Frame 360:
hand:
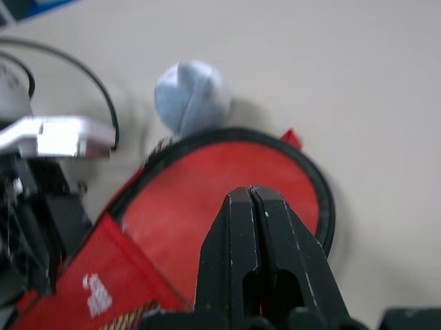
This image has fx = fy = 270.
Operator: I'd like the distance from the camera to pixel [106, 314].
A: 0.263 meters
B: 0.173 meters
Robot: B
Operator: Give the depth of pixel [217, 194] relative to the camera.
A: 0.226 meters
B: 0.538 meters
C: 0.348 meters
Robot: A
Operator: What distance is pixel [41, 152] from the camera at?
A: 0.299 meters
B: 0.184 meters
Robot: B
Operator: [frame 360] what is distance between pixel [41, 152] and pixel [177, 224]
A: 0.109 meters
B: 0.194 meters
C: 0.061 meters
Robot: A
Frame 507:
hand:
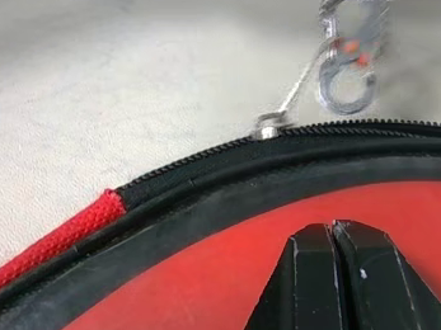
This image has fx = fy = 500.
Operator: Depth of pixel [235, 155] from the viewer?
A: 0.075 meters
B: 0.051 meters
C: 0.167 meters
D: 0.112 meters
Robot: D
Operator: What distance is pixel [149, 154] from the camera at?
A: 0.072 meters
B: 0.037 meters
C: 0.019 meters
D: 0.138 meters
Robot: D
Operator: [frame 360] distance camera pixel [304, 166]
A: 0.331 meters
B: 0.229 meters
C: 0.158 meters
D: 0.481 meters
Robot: B
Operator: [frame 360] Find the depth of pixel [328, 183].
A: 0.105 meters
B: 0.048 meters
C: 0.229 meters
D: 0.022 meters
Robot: C
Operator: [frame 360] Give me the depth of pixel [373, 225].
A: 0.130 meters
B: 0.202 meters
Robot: B
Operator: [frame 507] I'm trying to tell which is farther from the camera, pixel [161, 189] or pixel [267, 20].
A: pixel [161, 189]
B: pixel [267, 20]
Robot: B
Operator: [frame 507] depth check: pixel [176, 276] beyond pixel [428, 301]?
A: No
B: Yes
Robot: B
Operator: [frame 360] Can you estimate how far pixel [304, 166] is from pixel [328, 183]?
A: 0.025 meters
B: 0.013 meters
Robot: A
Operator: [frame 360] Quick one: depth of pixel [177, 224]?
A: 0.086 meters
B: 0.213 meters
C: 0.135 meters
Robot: B
